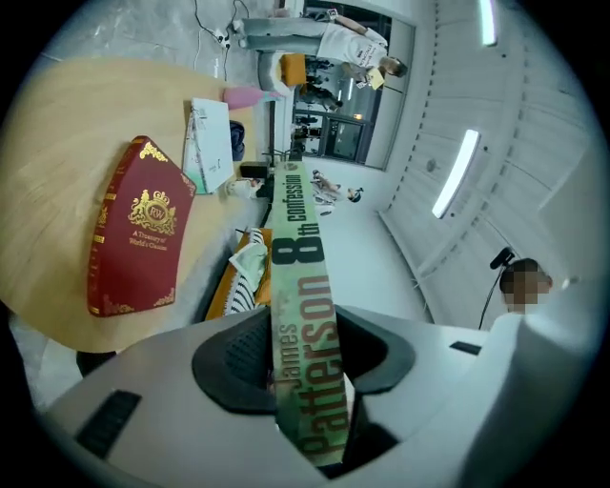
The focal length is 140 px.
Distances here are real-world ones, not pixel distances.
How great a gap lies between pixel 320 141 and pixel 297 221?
3365 mm

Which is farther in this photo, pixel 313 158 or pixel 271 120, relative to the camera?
pixel 313 158

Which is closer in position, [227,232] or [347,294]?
[227,232]

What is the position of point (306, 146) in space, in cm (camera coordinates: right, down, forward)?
(8.0, -202.1, 280.3)

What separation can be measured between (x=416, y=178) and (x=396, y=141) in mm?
890

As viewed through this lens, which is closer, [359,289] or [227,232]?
[227,232]

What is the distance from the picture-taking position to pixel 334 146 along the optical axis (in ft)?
9.14

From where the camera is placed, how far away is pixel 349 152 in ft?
9.31

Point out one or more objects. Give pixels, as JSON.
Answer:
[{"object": "red hardback", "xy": [133, 230]}]

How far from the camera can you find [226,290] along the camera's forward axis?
3.216ft

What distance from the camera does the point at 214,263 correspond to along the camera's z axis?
1220 millimetres

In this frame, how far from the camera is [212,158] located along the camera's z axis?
0.35 m

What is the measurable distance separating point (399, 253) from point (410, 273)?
1.579ft

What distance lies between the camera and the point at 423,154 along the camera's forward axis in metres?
2.05

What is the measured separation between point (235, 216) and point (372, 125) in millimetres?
3195

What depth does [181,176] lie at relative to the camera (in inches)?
9.12

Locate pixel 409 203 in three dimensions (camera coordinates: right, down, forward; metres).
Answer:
(2.196, -0.743, 2.531)

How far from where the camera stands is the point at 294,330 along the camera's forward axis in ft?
0.28
